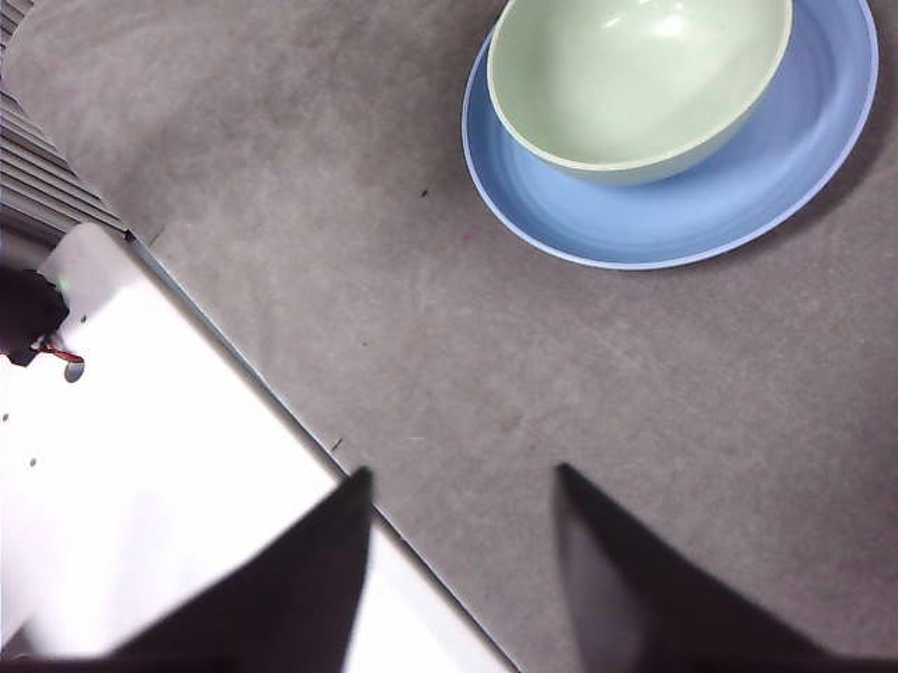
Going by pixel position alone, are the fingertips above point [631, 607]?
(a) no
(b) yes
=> b
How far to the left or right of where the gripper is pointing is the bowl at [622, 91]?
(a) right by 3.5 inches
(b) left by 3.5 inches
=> a
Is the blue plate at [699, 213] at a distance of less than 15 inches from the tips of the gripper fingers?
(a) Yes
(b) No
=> a
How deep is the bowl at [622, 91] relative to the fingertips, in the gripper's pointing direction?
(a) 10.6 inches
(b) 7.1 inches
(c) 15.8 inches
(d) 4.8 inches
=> a
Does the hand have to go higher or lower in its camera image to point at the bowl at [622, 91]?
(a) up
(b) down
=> a
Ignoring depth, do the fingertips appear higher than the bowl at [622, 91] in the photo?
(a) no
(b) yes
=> a
